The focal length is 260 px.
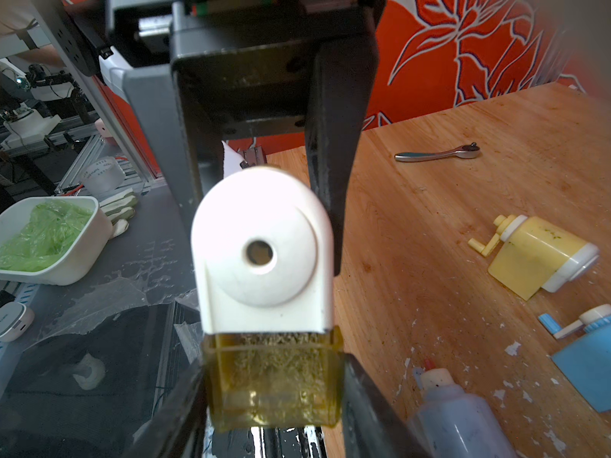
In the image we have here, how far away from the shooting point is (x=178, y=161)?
85mm

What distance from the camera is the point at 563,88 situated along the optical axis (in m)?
0.671

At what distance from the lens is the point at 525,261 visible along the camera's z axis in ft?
1.090

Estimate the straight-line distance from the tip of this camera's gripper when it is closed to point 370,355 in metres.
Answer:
0.262

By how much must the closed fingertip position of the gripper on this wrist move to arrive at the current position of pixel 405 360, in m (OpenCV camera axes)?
(0.125, 0.095, 0.225)

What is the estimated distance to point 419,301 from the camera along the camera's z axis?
14.38 inches

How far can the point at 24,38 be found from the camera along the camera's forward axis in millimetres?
430

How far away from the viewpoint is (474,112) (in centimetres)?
64.6

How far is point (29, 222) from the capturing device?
440mm

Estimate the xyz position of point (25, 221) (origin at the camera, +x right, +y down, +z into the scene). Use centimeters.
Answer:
(-56.1, -1.4, 44.8)

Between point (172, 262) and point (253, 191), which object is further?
point (172, 262)

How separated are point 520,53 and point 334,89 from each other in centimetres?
84.4

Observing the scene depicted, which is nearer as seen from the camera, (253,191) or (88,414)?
(253,191)

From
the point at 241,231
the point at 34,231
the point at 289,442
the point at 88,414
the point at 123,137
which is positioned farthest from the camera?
the point at 123,137

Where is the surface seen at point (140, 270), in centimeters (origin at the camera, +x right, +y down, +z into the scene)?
(-29.8, 6.9, 43.0)

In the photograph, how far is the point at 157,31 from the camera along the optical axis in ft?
0.265

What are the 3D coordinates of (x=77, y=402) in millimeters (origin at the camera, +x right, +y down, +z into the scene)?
(-298, 211, 305)

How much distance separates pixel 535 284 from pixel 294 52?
387 mm

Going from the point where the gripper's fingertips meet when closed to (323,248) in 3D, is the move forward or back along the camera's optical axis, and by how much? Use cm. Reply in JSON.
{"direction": "back", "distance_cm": 2.1}

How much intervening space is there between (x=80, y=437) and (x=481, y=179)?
0.701 meters

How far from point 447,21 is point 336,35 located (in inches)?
26.43

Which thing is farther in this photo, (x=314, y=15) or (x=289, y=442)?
(x=289, y=442)

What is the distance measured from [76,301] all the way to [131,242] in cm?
12.7

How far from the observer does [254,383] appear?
0.082m

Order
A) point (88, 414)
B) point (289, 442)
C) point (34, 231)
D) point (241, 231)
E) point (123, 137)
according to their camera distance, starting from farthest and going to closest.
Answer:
point (123, 137), point (34, 231), point (88, 414), point (289, 442), point (241, 231)

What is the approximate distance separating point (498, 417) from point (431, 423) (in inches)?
4.59

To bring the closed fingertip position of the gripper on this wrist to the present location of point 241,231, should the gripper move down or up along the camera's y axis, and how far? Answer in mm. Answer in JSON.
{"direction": "up", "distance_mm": 48}
